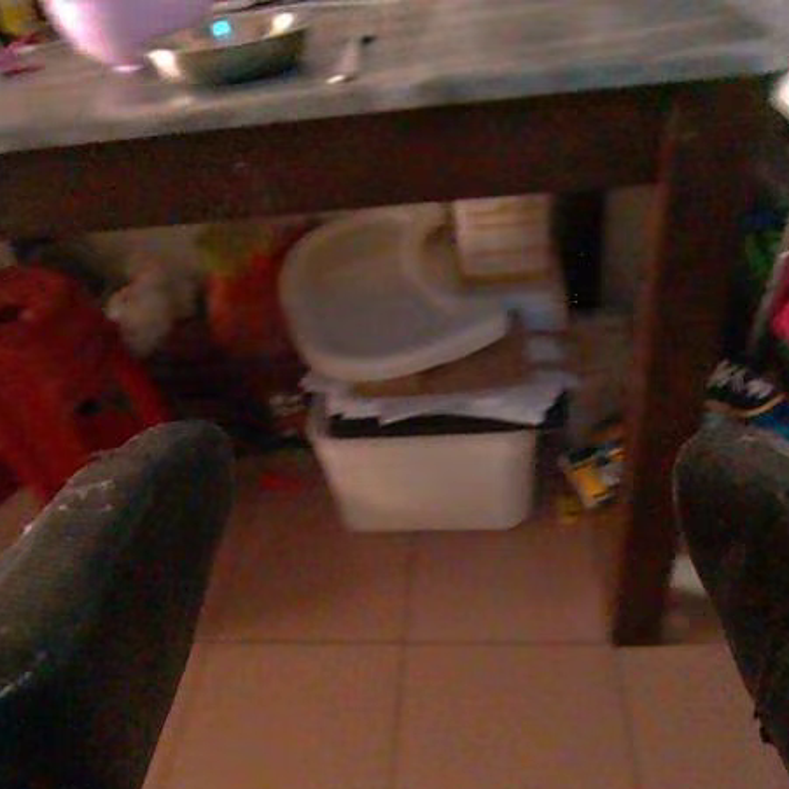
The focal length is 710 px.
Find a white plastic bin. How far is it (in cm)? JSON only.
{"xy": [431, 481], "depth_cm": 102.3}
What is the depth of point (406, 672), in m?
0.899
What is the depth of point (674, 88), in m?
0.489
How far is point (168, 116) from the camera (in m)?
0.504
